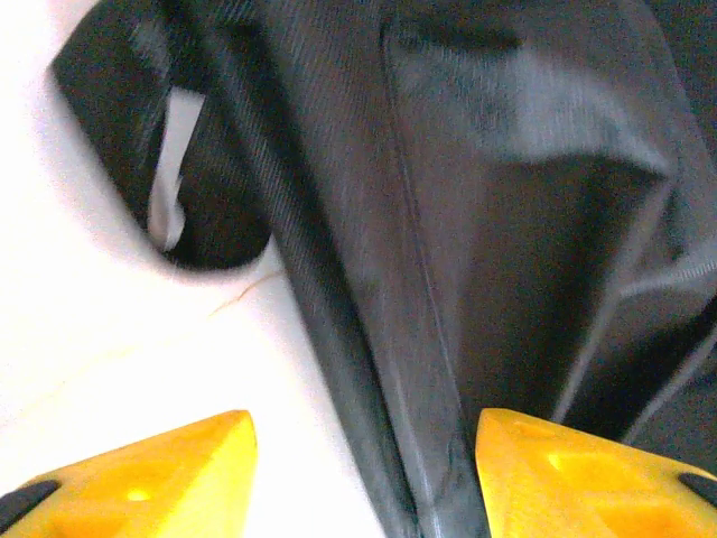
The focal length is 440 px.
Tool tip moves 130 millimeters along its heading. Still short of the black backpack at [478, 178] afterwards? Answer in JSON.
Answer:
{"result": false}
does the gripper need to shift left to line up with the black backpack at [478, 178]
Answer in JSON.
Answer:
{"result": false}
